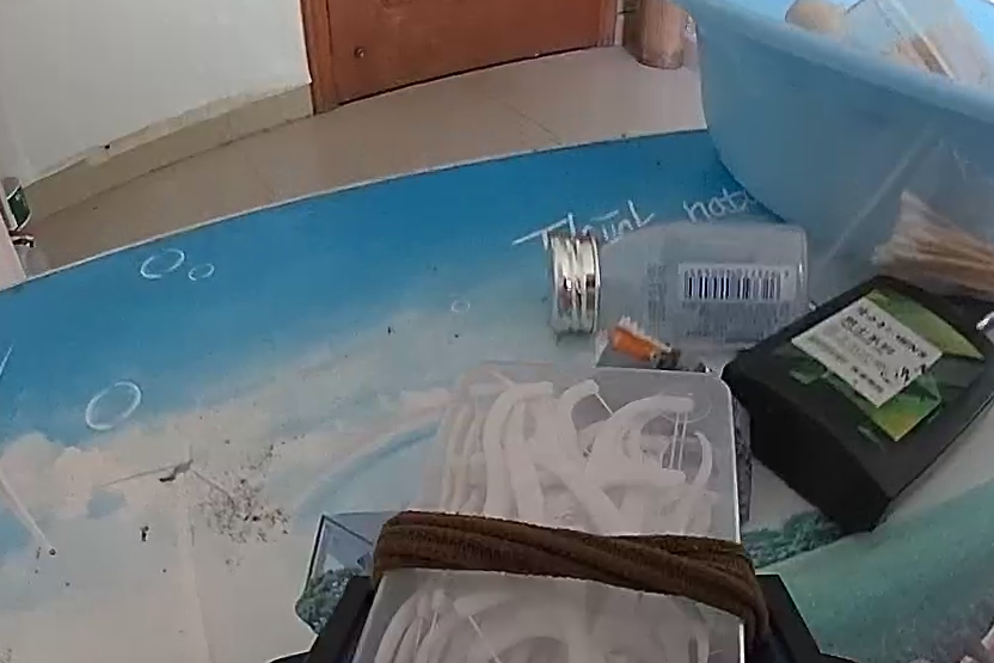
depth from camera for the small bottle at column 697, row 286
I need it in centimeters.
Depth: 21.5 cm.
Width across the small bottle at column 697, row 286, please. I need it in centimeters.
Around 3.8 cm, I'd say.
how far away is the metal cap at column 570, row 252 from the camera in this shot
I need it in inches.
I'd estimate 8.5 in.
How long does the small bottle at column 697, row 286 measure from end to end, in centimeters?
Estimated 7.9 cm.
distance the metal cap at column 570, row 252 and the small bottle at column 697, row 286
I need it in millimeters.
Close to 39 mm.
